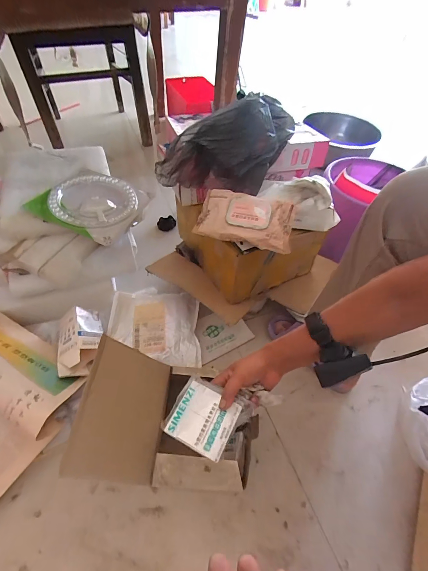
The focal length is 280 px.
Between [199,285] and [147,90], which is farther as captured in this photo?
[147,90]

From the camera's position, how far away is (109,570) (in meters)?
0.466

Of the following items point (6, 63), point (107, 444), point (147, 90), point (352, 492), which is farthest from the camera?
point (147, 90)

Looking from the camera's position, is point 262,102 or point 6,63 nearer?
point 262,102

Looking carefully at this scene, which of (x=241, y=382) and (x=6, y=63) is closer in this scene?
(x=241, y=382)

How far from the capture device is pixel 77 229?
2.258 feet

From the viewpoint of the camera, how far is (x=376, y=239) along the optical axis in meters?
0.426

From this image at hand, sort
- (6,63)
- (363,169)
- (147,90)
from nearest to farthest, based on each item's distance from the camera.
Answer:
(363,169), (6,63), (147,90)

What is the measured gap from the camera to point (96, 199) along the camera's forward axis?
73.5cm

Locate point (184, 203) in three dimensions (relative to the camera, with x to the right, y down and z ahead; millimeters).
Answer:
(-68, -190, 656)

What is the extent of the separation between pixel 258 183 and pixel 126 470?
1.879ft

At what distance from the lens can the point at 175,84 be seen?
63.17 inches

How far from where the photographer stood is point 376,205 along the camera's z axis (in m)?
0.416

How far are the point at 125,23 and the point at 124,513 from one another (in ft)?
5.274

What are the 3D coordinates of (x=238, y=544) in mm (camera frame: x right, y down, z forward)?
(42, 439, 481)

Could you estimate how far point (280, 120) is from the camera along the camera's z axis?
0.614 m

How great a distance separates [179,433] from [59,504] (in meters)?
0.305

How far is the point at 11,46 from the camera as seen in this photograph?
41.42 inches

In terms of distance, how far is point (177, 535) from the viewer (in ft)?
1.616

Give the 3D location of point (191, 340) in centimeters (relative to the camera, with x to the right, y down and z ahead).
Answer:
(-5.2, 13.1, 67.8)

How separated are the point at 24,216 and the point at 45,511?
0.606 metres

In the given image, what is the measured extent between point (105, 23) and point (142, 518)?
156.0 cm

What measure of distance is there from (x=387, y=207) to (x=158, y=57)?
1479 mm
